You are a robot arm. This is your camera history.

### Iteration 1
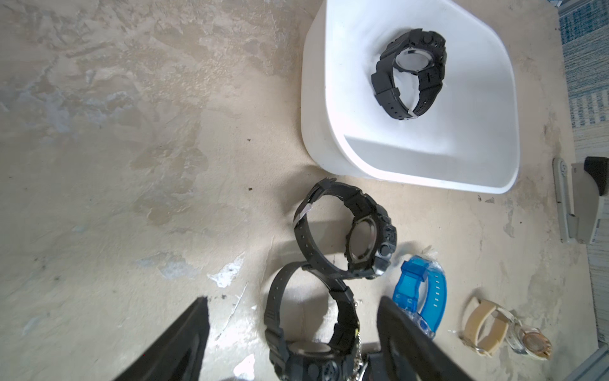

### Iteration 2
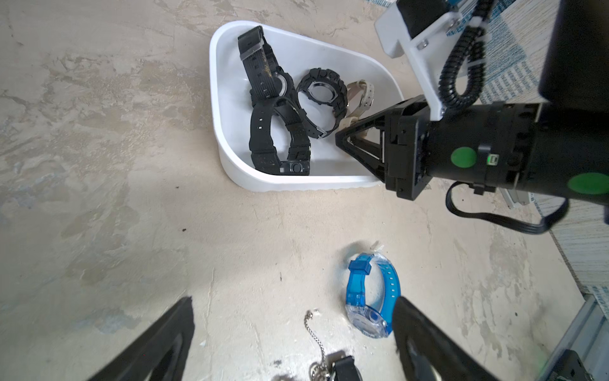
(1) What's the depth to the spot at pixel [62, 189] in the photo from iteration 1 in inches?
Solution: 5.1 inches.
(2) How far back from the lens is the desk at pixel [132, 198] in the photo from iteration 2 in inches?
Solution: 7.2 inches.
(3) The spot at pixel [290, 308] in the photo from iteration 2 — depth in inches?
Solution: 8.1 inches.
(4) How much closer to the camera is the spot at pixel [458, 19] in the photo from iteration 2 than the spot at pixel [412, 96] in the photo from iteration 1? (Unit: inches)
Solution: 4.7 inches.
